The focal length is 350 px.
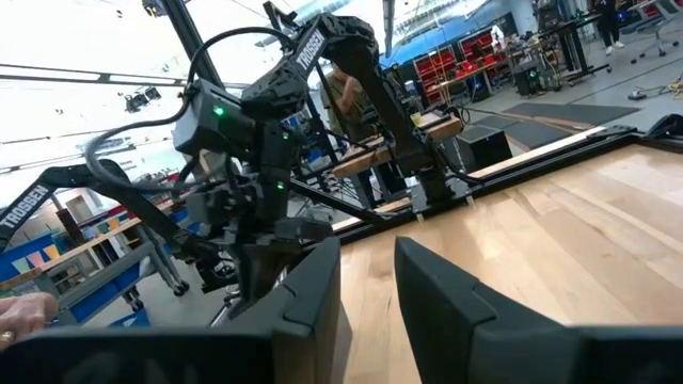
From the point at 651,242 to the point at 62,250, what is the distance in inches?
149.86

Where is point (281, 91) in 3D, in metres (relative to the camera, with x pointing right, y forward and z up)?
(-0.068, 0.397, 0.113)

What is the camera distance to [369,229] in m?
0.760

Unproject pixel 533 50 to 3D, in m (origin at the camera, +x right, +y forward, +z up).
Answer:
(2.832, 5.042, 2.043)

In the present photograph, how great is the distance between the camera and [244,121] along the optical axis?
37.5cm

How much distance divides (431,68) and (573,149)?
16.432ft

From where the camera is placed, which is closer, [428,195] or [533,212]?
[533,212]

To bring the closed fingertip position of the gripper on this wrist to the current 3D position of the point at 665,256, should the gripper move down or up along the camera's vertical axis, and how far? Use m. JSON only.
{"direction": "down", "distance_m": 0.047}

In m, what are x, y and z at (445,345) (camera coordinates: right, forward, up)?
(0.021, 0.070, -0.031)

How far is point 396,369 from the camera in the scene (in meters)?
0.348

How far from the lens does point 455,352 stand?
65mm

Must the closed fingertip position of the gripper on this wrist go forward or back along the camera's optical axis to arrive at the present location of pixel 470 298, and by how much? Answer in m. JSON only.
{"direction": "back", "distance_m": 0.043}

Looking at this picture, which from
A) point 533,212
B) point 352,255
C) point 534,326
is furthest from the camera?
point 352,255

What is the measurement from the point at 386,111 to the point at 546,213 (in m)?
0.316

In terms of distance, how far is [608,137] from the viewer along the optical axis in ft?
2.155

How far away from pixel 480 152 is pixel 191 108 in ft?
7.546

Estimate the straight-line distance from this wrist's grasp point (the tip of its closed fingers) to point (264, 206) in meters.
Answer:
0.276

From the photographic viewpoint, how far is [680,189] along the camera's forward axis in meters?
0.439

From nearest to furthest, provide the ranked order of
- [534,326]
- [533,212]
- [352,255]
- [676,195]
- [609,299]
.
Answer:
[534,326], [609,299], [676,195], [533,212], [352,255]

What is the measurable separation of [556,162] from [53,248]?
12.055 ft

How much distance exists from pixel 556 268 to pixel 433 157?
35.7 cm

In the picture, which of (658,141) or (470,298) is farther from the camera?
(658,141)

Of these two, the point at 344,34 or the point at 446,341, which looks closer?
the point at 446,341

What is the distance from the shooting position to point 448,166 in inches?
29.04

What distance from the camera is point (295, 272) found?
7.6 centimetres

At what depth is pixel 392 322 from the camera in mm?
425

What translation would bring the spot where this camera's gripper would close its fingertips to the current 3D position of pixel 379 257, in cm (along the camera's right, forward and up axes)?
(6.1, 52.5, -10.5)
